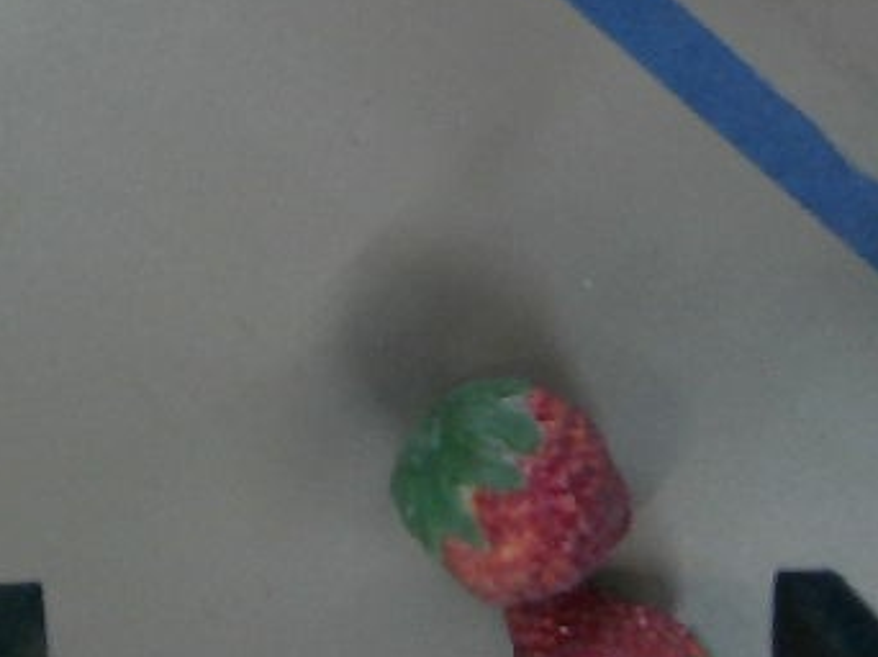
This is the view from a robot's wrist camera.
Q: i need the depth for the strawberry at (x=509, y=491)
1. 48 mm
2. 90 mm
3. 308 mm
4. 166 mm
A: 4.
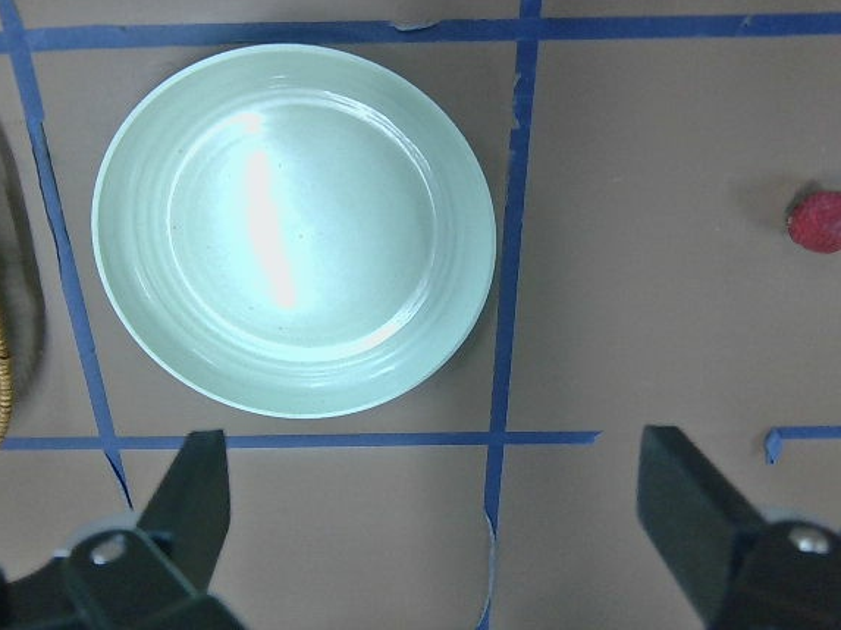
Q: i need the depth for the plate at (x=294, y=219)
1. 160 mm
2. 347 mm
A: 2.
